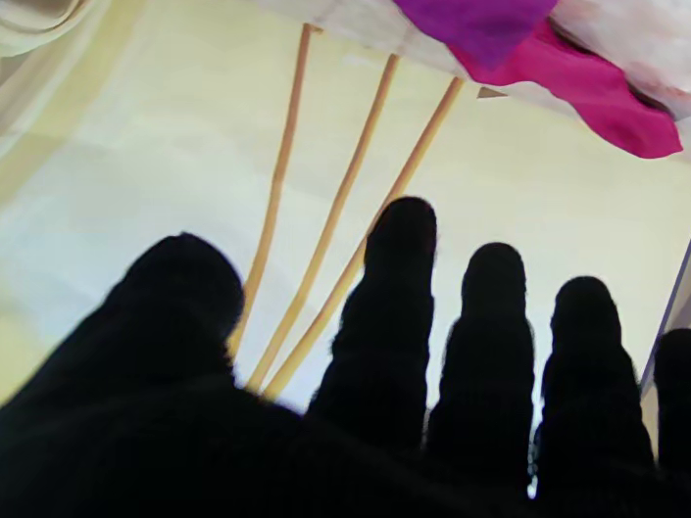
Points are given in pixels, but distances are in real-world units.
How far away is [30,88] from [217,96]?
0.619 ft

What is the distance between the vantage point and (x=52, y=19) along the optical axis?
0.609 metres

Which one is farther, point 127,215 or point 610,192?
point 127,215

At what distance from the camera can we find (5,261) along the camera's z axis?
1.844ft

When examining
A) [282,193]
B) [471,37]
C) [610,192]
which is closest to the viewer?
[471,37]

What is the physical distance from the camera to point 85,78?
0.599m

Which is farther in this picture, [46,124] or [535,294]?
[46,124]

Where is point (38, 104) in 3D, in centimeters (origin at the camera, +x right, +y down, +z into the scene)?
(-30.0, -15.8, 59.8)

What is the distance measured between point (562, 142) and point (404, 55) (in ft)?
0.546

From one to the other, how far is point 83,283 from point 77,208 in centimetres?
7.4

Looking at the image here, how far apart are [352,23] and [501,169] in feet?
0.602

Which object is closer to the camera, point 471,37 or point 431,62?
point 471,37

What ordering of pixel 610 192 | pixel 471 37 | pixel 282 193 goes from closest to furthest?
pixel 471 37 → pixel 610 192 → pixel 282 193

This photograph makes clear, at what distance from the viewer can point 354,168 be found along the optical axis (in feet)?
1.698

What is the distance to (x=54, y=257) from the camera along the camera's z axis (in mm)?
561

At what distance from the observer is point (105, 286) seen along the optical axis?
55.2 centimetres

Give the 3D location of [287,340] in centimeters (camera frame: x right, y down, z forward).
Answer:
(-4.9, 7.3, 52.2)

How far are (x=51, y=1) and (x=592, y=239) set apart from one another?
598 millimetres

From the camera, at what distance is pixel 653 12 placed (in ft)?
0.657

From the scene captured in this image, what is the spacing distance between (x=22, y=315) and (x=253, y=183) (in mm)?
232

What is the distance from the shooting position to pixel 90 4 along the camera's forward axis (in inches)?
24.01

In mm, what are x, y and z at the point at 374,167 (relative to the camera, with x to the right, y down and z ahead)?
(30, -87, 510)

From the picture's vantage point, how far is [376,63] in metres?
0.517
